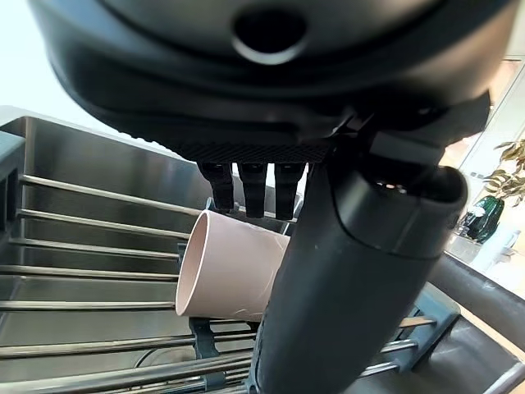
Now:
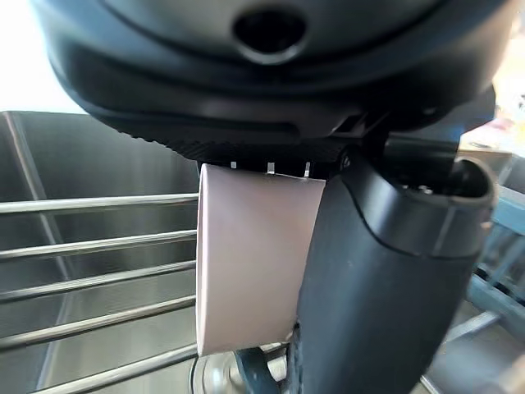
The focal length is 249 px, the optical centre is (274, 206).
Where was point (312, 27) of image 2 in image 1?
on the gripper
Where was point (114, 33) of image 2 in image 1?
on the gripper
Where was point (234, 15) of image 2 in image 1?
on the gripper
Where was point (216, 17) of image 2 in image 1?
on the gripper
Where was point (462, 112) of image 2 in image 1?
on the gripper
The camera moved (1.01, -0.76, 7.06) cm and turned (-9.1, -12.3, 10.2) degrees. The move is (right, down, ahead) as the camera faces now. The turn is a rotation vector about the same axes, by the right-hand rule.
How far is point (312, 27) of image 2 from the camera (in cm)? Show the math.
Match in image 1: it moves with the camera, so can't triangulate
Depth by eye ≈ 4.4 cm
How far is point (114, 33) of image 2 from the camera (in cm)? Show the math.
Match in image 1: it moves with the camera, so can't triangulate
Depth by eye ≈ 4.5 cm
